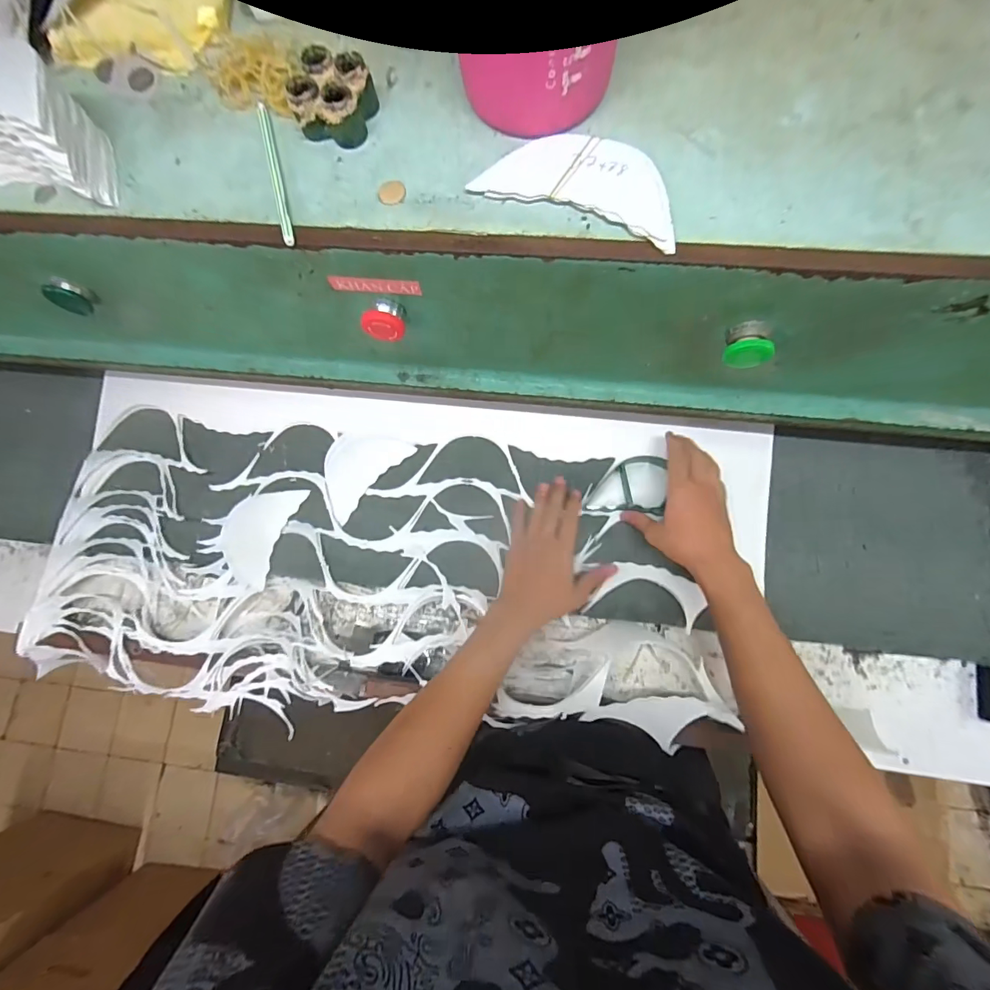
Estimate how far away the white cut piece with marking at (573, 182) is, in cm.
33.3
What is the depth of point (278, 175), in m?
0.35
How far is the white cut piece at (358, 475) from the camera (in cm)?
60.5
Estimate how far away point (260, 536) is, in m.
0.60
